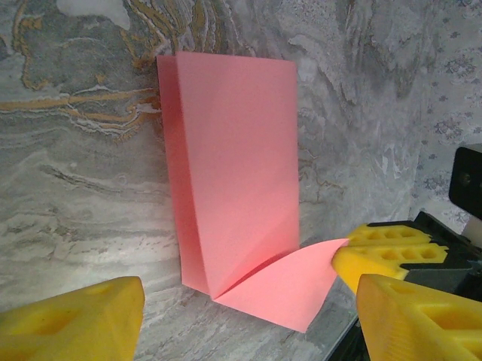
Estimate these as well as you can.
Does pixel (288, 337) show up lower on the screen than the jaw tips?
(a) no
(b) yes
b
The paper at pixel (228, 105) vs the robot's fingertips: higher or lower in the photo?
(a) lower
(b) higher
b
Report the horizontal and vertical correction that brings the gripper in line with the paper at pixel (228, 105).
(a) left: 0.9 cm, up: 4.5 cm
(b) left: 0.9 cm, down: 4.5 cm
a
